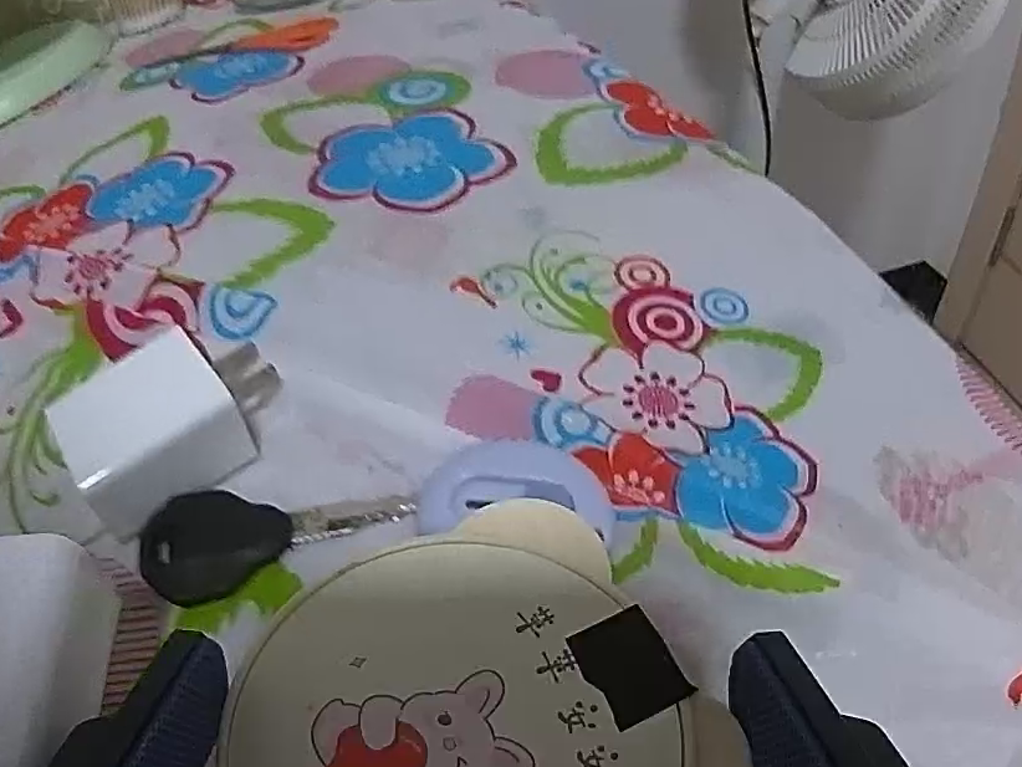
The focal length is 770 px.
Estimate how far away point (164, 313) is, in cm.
23.9
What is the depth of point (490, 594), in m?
0.121
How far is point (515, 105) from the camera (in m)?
0.315
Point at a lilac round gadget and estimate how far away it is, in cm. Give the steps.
Location: (487, 473)
Endpoints: (424, 483), (607, 495)
Span in pixels = sqrt((607 - 424)^2 + (495 - 483)^2) = 183 px
Real span ≈ 4.2 cm
Distance = focal length * real span / span in pixels = 770 * 4.2 / 183 = 17.7 cm
